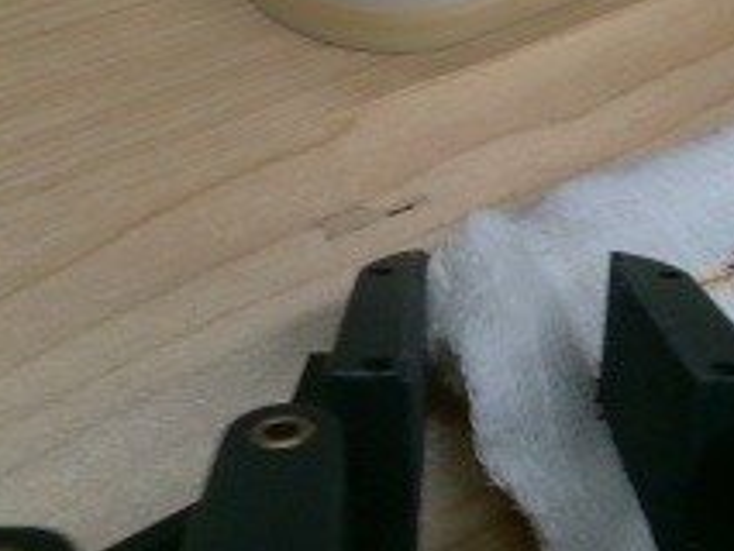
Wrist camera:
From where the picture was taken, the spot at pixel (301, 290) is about 12.1 centimeters away.
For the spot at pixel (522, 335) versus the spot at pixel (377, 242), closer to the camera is the spot at pixel (522, 335).
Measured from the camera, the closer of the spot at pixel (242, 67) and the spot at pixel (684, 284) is the spot at pixel (684, 284).
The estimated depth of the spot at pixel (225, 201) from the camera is 13.0 centimeters.
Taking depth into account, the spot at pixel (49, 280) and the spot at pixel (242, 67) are 5.5 centimeters apart.
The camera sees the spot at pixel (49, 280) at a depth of 12.1 centimeters.
